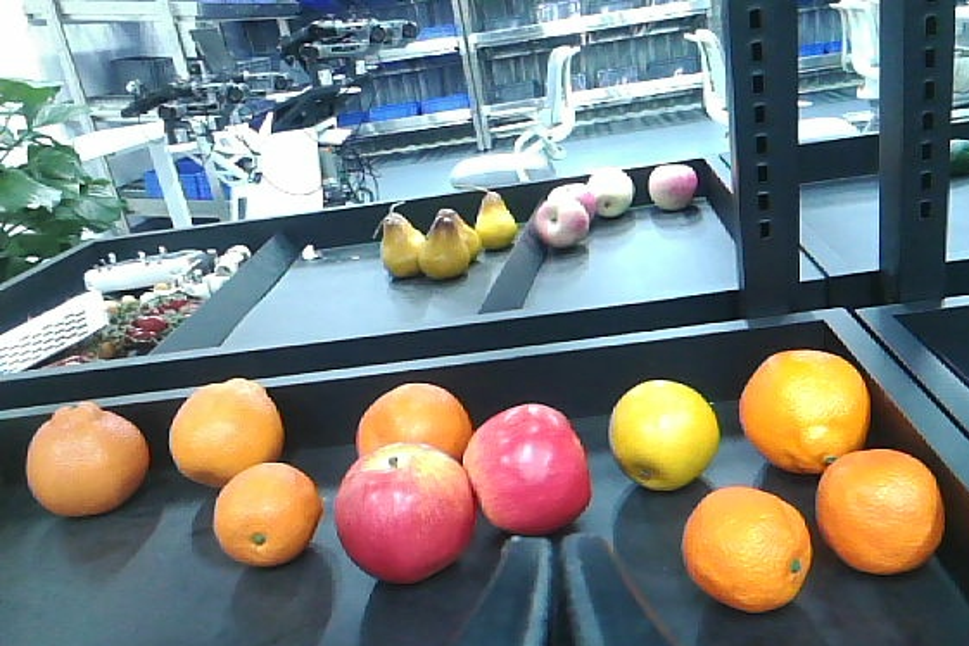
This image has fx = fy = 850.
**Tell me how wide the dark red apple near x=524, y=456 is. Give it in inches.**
3.2 inches

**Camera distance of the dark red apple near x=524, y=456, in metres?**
0.579 metres

